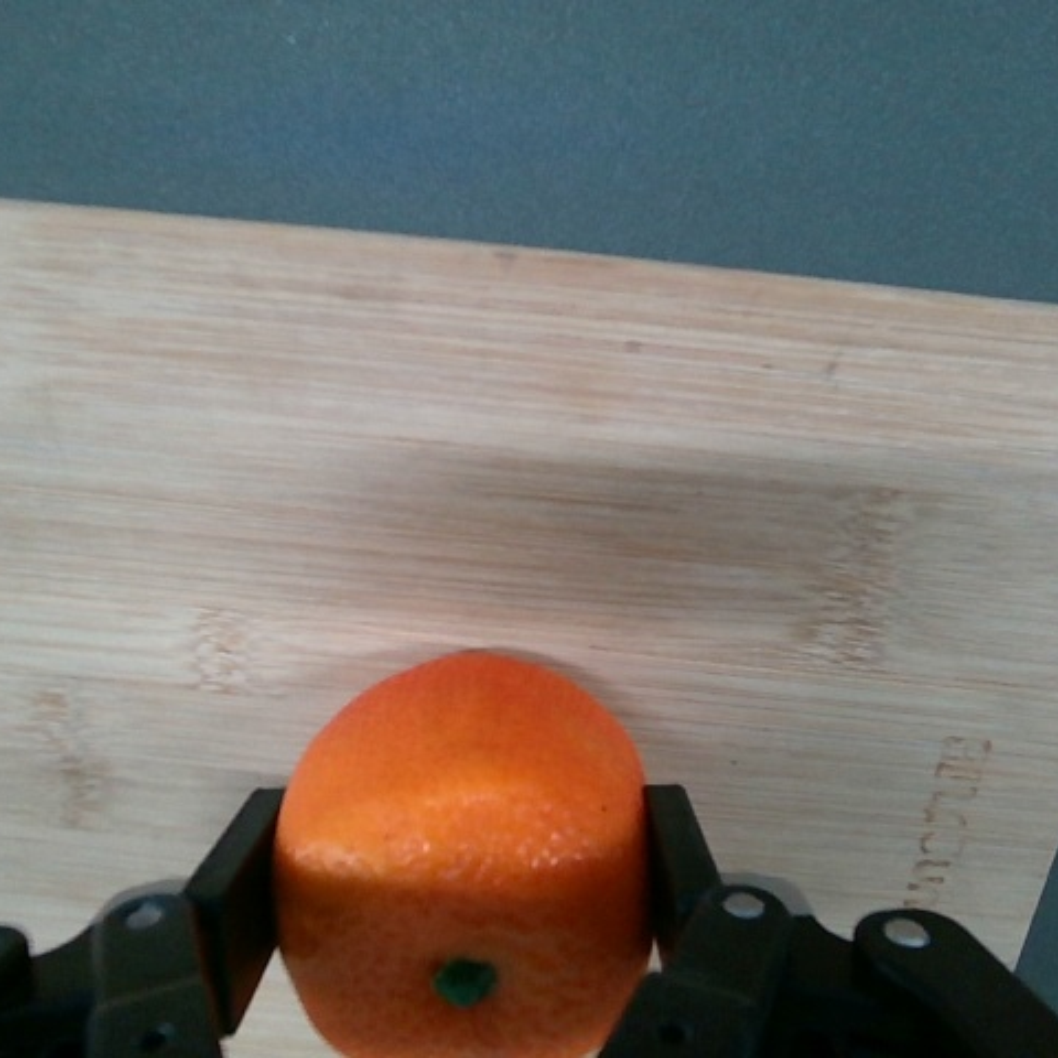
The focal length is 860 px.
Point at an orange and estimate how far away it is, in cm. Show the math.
Pixel: (461, 869)
Edge pixels: (276, 855), (644, 855)
Size in the image = 644 - 276 = 368 px
True size: about 5.9 cm
Distance = focal length * true size / size in the image = 860 * 5.9 / 368 = 13.8 cm
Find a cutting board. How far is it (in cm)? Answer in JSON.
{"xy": [162, 479], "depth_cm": 16.2}
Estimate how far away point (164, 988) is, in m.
0.09
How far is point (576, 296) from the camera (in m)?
0.15
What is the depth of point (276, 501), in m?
0.16
